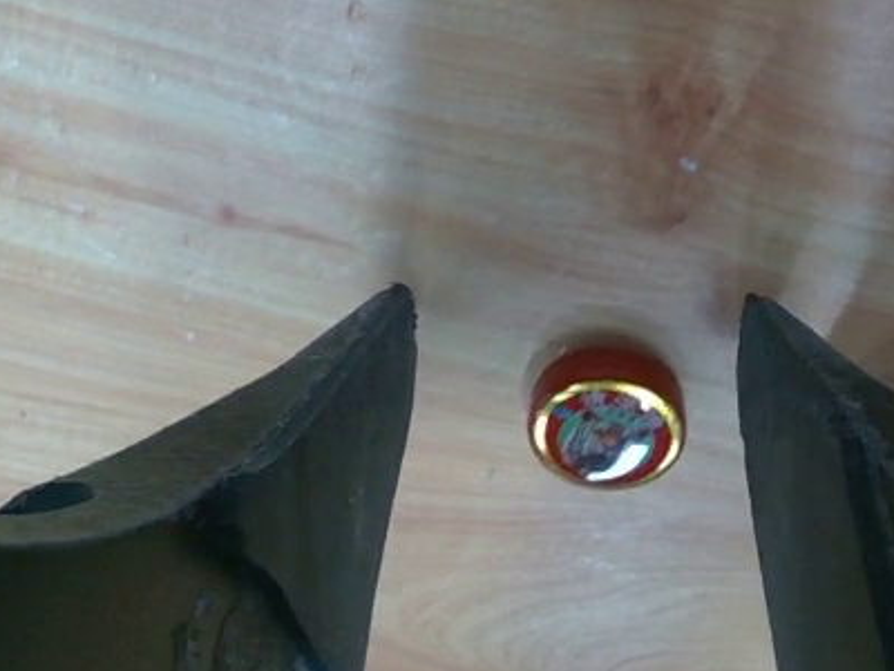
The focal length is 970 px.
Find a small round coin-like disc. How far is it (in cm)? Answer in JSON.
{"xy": [606, 397], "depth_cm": 15.0}
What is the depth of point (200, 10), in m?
0.131
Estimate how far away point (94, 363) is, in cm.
16.4
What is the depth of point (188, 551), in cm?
6.2
